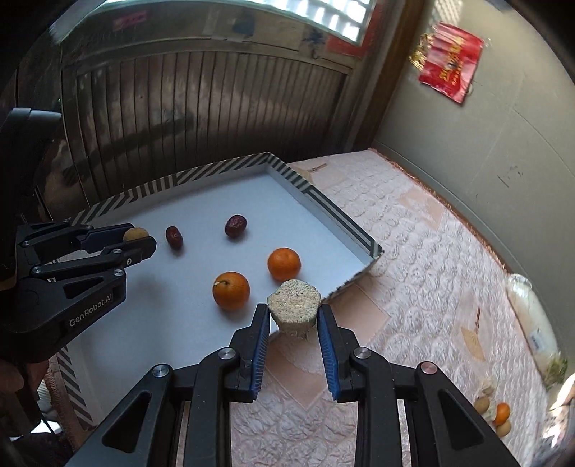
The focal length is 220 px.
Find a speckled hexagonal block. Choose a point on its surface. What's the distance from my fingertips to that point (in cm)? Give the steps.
Where the fingertips would meet: pixel (290, 316), depth: about 12.9 cm
Speckled hexagonal block: pixel (294, 300), depth: about 11.8 cm
Forward = object depth - fingertip depth = 11.8 - 12.9 = -1.1 cm
Right of the fingertips: about 0.2 cm
Down from the fingertips: about -1.2 cm
Straight-line distance = sqrt(forward^2 + right^2 + down^2) = sqrt((-1.1)^2 + 0.2^2 + (-1.2)^2) = 1.6 cm
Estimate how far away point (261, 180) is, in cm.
31.5
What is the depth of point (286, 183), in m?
0.307
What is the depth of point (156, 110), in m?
0.236
